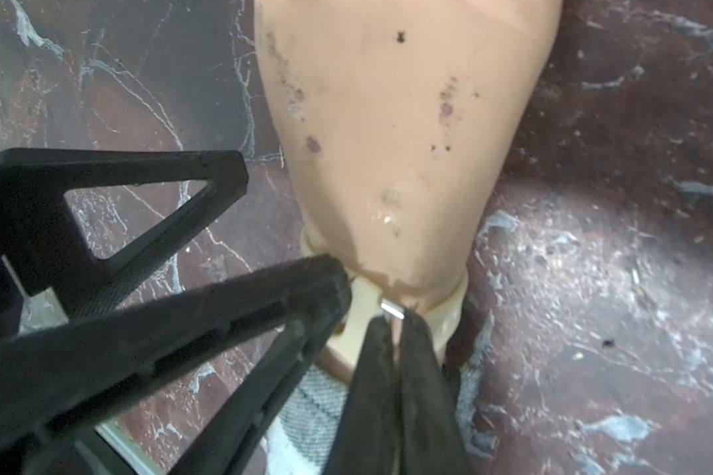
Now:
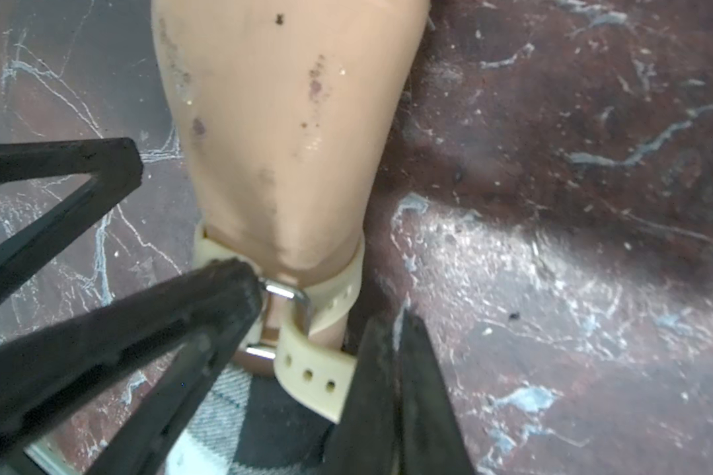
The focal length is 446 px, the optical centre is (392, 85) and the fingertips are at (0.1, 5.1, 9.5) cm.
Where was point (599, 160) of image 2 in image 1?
out of view
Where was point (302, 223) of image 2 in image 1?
[426, 247]
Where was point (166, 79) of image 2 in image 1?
[273, 94]
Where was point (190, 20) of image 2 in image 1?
[301, 34]
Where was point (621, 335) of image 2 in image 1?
out of view
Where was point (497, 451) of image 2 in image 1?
out of view
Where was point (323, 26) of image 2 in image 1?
[453, 46]
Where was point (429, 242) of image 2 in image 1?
[517, 261]
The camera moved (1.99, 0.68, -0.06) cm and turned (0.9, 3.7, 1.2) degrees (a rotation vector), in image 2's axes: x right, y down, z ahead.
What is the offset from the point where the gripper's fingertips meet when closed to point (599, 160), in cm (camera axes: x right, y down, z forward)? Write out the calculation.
In image 1: out of view, so can't triangulate
Depth by eye ≈ 11.8 cm
Right of the camera = (x - centre x) · depth / focal length = (599 - 392) · 11.8 / 446 = 5.5 cm
Down from the camera = (y - centre y) · depth / focal length = (160 - 85) · 11.8 / 446 = 2.0 cm
Offset = (right, down, depth) - fingertips = (5.5, 2.0, 11.8) - (0.1, 5.1, 9.5) = (5.4, -3.1, 2.3) cm
Between the fingers? no
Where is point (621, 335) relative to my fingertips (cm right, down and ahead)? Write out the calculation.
In image 1: out of view, so can't triangulate
Depth by eye ≈ 12.1 cm
Right of the camera ≈ 6.2 cm
Down from the camera ≈ 6.4 cm
Offset = (right, down, depth) - fingertips = (6.2, 6.4, 12.1) - (0.1, 5.1, 9.5) = (6.1, 1.3, 2.6) cm
Between the fingers? no
